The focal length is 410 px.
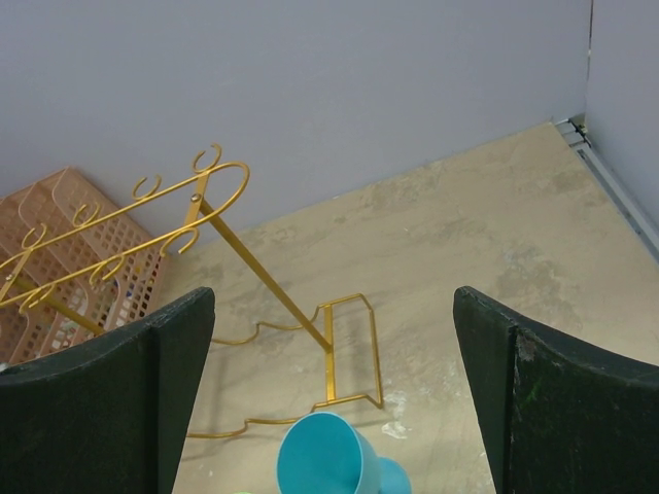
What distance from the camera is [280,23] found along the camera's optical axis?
572 mm

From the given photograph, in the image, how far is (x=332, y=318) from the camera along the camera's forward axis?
575mm

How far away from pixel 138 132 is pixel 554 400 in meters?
0.761

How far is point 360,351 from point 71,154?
24.34 inches

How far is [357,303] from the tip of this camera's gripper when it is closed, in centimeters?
48.5

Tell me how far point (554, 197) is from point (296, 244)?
441 mm

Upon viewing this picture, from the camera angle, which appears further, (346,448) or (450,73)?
(450,73)

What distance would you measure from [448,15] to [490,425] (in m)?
0.610

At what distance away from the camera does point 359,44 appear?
0.599 meters

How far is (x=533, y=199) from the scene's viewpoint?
612 mm

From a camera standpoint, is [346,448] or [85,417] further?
[346,448]

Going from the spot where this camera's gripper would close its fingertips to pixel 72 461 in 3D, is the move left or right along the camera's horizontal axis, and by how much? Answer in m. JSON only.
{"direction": "left", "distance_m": 0.046}

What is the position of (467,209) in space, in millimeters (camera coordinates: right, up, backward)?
(212, 69, -651)

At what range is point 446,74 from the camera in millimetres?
635

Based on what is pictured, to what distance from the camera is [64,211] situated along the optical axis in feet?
2.267

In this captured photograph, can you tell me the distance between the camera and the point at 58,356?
8.6 centimetres

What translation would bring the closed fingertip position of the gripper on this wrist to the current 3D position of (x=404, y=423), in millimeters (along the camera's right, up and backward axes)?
(84, -194, -345)

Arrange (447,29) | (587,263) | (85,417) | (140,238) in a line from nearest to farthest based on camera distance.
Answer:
(85,417) < (587,263) < (447,29) < (140,238)

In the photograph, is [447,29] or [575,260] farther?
[447,29]

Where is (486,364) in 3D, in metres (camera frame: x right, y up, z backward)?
(0.044, -0.033, -0.118)

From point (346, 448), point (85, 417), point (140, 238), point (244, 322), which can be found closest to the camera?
point (85, 417)

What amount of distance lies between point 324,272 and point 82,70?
1.609 ft

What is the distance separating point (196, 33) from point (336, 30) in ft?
0.664

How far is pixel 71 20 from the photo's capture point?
1.834 feet

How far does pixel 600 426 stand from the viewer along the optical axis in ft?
0.220

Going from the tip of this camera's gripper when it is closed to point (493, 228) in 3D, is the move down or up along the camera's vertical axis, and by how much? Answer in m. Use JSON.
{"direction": "up", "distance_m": 0.051}

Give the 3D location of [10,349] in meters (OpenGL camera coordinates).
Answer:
(-0.684, -0.204, -0.839)
